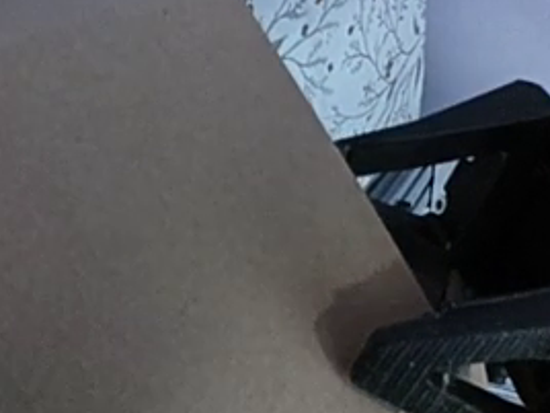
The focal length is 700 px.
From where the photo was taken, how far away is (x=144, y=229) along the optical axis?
0.109m

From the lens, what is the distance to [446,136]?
17.5 centimetres

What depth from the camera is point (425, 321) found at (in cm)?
12.9

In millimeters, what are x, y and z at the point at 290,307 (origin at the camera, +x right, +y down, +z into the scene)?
(3, 19, 129)

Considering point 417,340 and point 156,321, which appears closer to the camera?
point 156,321

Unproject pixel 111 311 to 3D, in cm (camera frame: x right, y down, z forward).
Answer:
(-2.4, 1.5, 9.9)

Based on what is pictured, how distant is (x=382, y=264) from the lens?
0.515 feet

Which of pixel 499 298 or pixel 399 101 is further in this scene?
pixel 399 101

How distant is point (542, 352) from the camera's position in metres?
0.129

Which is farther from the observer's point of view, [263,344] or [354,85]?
[354,85]

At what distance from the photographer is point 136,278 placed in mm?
104

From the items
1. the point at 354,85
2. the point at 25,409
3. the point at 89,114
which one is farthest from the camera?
the point at 354,85

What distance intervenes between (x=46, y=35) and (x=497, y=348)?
0.099m

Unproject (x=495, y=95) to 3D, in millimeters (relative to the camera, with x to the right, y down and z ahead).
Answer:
(62, -31, 189)

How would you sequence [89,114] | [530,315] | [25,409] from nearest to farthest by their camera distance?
[25,409]
[89,114]
[530,315]

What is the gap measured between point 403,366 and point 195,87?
0.217ft

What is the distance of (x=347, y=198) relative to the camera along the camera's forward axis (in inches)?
6.15

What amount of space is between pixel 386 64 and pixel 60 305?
17.29 inches

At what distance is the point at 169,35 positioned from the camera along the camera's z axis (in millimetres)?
129

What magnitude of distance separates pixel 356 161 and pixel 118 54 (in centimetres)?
7.3

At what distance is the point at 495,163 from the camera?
0.191m

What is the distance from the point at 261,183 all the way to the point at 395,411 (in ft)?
0.184

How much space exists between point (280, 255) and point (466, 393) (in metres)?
0.052
